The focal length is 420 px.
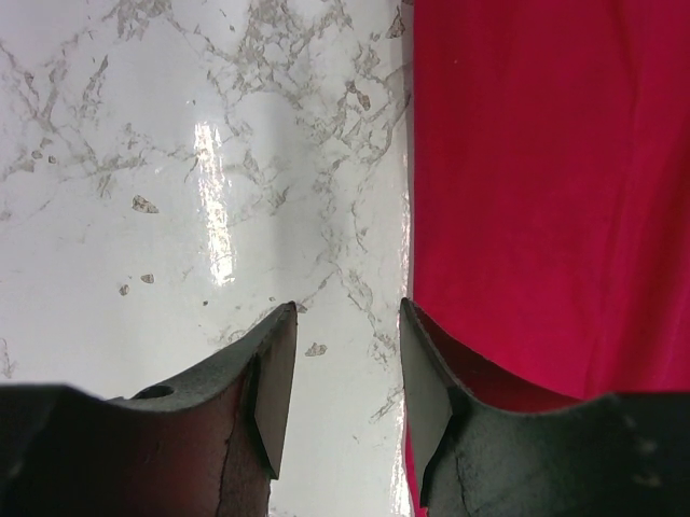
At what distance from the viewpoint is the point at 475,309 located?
214 millimetres

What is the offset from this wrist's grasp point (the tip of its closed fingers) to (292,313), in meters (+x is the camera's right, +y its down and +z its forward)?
(-0.017, -0.001, -0.013)

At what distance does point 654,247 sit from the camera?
0.21 metres

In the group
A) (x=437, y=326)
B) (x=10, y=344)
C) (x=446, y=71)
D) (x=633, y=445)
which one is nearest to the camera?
(x=633, y=445)

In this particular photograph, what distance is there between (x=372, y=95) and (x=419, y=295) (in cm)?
9.5

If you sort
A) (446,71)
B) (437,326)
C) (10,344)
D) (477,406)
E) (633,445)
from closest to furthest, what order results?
(633,445) < (477,406) < (437,326) < (446,71) < (10,344)

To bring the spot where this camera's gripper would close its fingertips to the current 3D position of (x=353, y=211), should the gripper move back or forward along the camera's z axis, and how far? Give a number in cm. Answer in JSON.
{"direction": "forward", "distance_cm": 4.2}

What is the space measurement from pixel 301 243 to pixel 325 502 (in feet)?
0.53

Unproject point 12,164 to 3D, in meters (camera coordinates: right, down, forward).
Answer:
(-0.136, -0.038, 0.167)

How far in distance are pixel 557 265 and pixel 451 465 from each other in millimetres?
165

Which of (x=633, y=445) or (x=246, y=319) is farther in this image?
(x=246, y=319)

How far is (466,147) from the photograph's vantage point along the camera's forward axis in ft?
0.60

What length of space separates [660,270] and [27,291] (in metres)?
0.30

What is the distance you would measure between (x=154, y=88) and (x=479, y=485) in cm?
17.3

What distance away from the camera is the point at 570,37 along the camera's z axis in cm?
17.2

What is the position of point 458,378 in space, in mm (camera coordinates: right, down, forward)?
(21, 23, 81)

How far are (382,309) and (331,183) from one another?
68 mm

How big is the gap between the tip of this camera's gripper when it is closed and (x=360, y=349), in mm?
73

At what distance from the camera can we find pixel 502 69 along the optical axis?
0.571ft

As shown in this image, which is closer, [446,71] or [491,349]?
[446,71]

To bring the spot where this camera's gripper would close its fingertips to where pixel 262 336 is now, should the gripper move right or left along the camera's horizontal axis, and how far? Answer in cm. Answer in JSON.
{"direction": "left", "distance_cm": 2.1}

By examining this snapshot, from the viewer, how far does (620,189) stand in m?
0.20

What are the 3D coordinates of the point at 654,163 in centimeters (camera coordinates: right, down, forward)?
(14.2, -4.5, 19.6)

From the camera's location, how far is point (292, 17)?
16.2 cm

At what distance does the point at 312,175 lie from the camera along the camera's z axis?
184mm

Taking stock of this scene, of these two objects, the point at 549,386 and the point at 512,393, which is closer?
the point at 512,393

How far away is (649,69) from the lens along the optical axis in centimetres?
18.1
